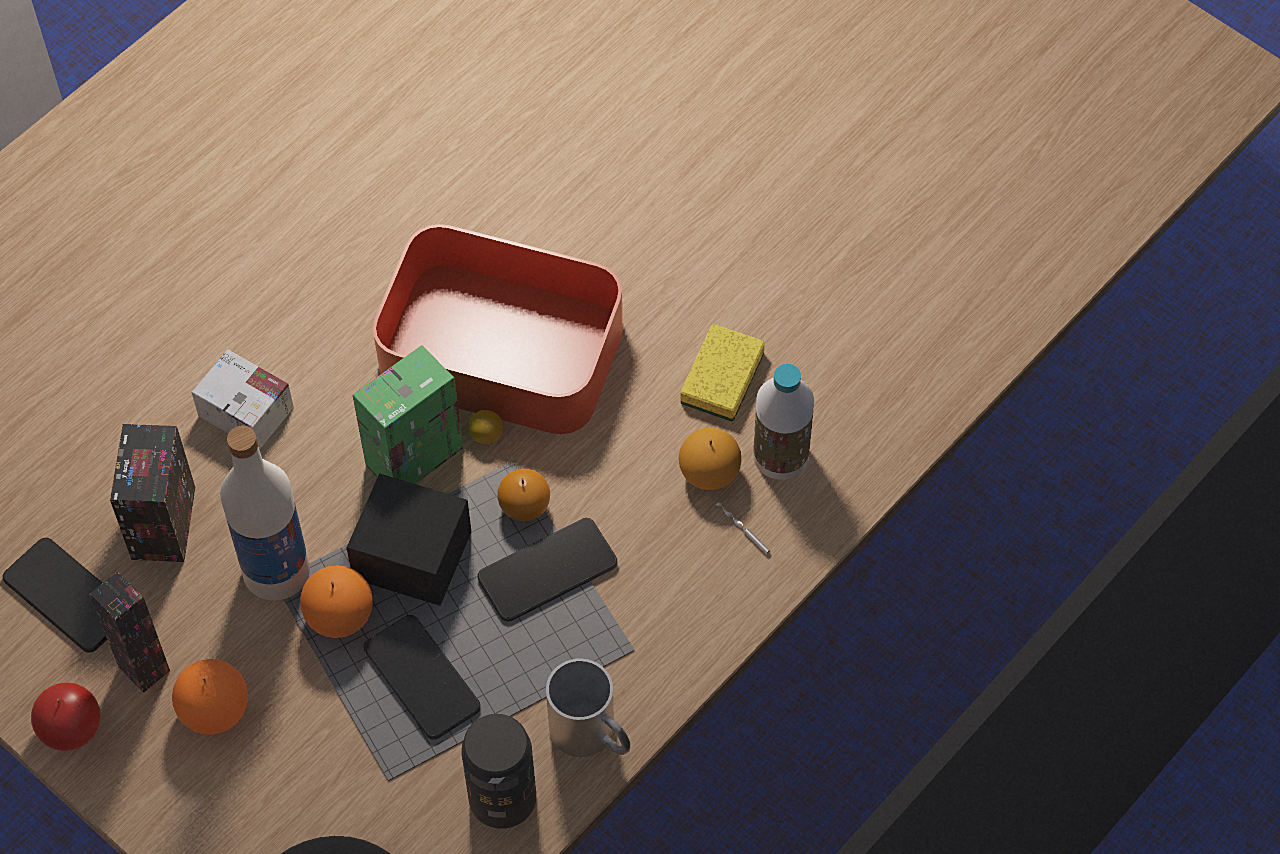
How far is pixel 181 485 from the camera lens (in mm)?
3060

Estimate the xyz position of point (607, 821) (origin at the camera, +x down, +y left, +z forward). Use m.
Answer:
(0.540, 0.045, 3.731)

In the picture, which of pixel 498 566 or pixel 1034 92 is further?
pixel 1034 92

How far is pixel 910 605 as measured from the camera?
389.4 cm

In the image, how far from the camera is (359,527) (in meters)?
3.026

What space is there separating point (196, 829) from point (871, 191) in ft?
3.706

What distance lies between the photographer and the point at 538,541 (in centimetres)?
309.5

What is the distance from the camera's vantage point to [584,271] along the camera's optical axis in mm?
3211

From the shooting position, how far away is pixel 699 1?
11.476 ft

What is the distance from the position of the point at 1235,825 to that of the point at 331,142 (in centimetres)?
153.4

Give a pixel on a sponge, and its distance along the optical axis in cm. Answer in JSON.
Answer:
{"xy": [722, 372], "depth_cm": 318.7}

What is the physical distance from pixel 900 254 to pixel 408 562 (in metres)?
0.737

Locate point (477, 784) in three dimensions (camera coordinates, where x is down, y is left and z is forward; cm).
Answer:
(37.2, 16.9, 283.5)

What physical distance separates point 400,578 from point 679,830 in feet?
2.790

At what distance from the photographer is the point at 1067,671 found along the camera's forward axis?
107.09 inches

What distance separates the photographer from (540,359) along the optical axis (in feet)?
10.580

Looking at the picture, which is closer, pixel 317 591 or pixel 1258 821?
pixel 317 591

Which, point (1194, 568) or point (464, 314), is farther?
point (464, 314)

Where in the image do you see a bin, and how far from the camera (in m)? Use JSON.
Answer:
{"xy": [505, 324], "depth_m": 3.250}
